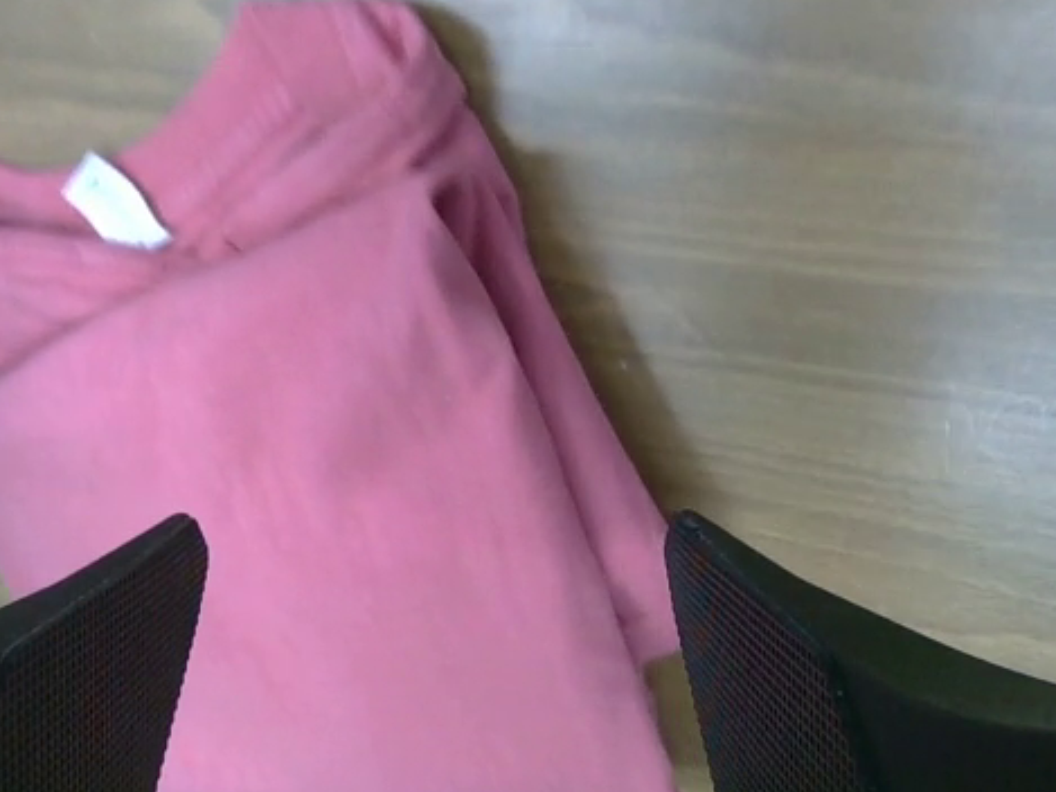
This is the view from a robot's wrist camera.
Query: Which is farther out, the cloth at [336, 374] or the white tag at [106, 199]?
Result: The white tag.
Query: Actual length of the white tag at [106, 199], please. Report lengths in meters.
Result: 0.036 meters.
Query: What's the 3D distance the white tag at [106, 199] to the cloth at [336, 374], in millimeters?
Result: 113 millimeters.
